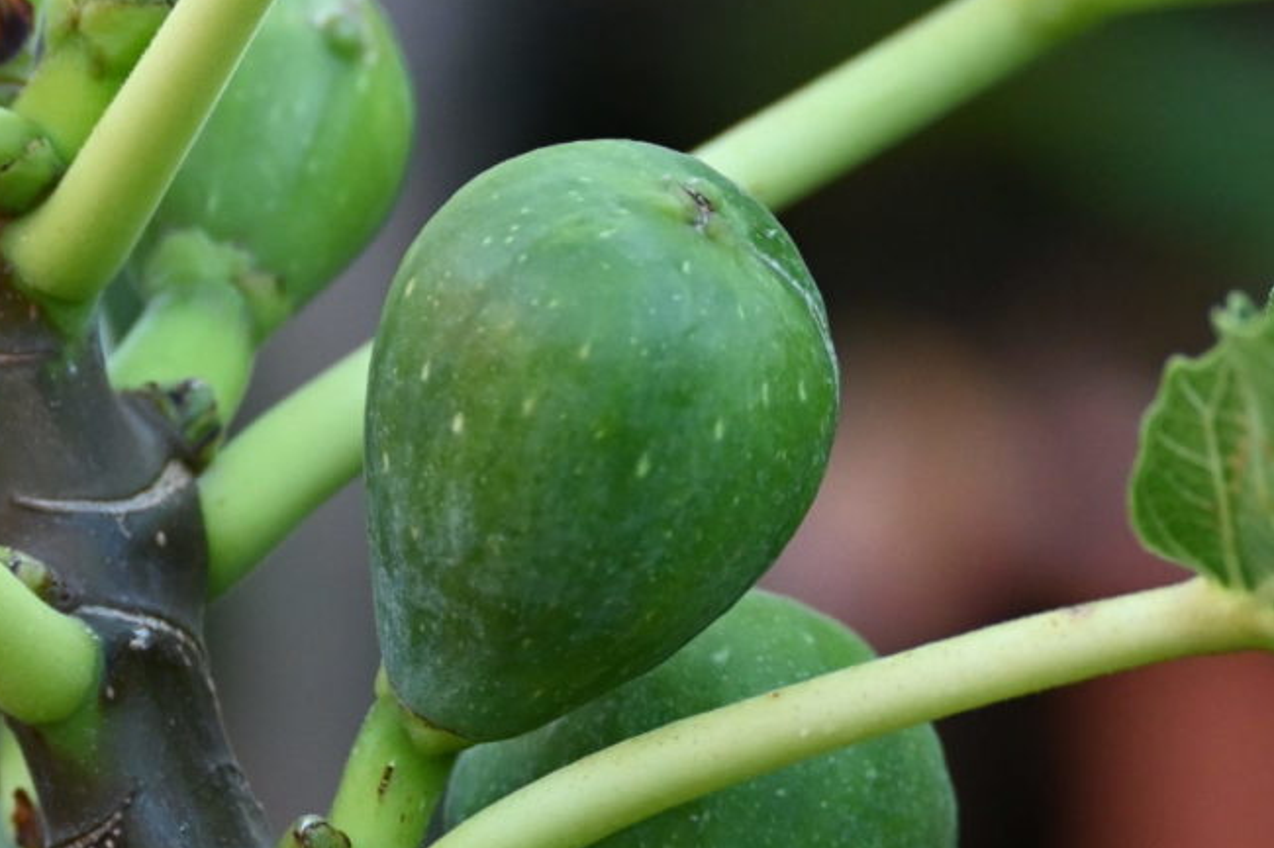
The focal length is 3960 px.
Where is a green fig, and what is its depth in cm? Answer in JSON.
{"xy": [583, 427], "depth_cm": 26.4}
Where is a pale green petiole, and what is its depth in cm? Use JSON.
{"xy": [759, 167], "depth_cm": 32.3}
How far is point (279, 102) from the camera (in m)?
0.32
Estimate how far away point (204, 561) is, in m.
0.30
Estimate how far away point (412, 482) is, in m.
0.27
